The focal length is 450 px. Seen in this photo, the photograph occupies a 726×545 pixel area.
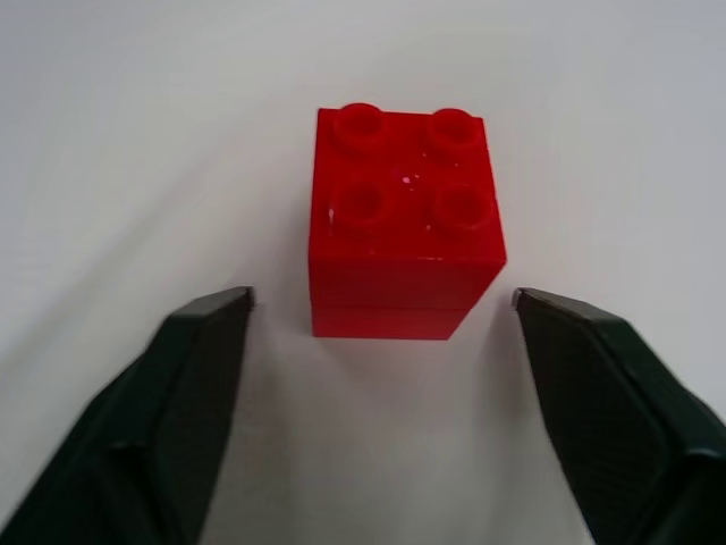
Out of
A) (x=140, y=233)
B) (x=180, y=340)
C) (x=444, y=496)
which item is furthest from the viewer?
(x=140, y=233)

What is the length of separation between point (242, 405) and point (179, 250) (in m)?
0.041

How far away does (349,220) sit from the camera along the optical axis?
7.2 centimetres

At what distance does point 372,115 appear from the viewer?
0.083 meters

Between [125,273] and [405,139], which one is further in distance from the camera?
[125,273]

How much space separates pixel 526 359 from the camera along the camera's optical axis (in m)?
0.103

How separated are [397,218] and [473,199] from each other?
13mm

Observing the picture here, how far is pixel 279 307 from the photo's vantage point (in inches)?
4.08

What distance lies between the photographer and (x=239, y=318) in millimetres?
91

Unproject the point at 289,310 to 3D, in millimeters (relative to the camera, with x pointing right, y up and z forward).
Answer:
(-16, -9, 104)

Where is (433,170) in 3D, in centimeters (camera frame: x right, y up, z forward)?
(1.4, 1.8, 8.1)

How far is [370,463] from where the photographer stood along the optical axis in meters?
0.090

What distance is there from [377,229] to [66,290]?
77 millimetres

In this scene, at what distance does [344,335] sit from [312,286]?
2.4cm

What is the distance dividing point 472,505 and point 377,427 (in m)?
0.023

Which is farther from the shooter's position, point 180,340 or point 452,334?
point 452,334

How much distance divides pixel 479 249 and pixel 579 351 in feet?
0.077

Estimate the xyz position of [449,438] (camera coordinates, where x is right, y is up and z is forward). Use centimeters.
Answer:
(1.9, -3.5, 9.3)

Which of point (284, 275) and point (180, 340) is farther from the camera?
point (284, 275)

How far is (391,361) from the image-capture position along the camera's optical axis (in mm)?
100

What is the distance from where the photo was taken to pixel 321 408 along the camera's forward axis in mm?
95

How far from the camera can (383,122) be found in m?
0.082

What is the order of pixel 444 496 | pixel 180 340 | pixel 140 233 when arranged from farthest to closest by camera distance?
1. pixel 140 233
2. pixel 444 496
3. pixel 180 340
